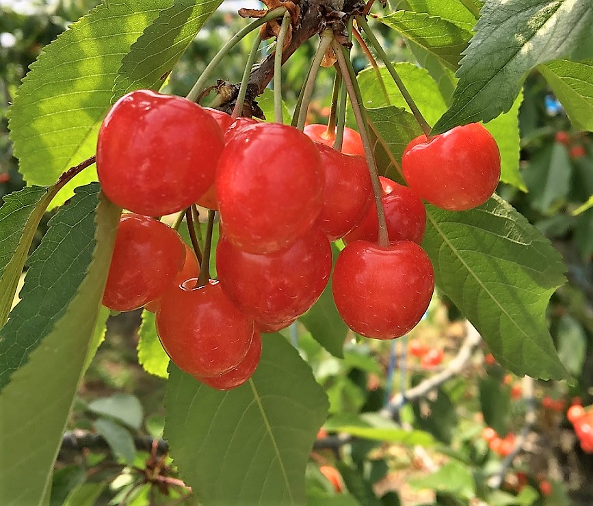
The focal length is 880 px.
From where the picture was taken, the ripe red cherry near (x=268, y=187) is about 15.0 centimetres away.
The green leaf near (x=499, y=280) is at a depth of 21.7 centimetres.
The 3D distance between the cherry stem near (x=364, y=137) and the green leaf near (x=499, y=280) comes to 5.9 centimetres.
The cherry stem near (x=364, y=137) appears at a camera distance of 18.2 centimetres.
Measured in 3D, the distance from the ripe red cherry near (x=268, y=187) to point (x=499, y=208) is 8.7 centimetres.
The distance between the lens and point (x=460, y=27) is 21.8 centimetres.
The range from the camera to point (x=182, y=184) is 15.4 centimetres.
